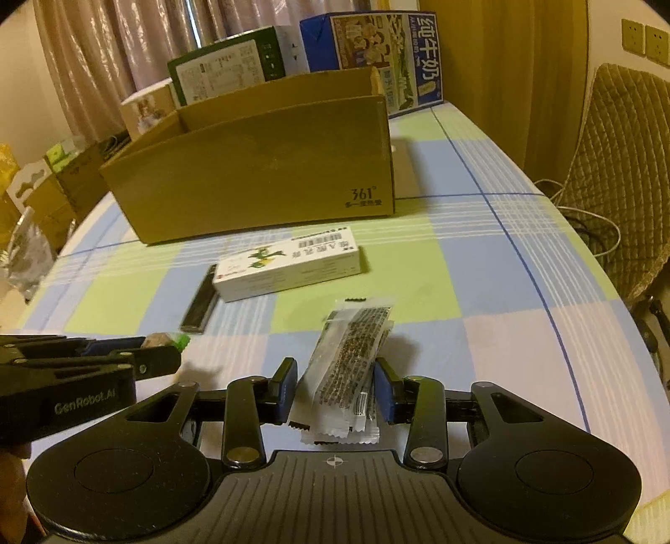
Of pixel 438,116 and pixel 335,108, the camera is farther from pixel 438,116.
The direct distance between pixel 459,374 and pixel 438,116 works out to 21 in.
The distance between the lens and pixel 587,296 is 8 in.
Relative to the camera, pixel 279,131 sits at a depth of 10 in.
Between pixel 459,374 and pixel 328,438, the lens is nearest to pixel 328,438.
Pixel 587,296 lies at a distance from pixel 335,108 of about 11 in.
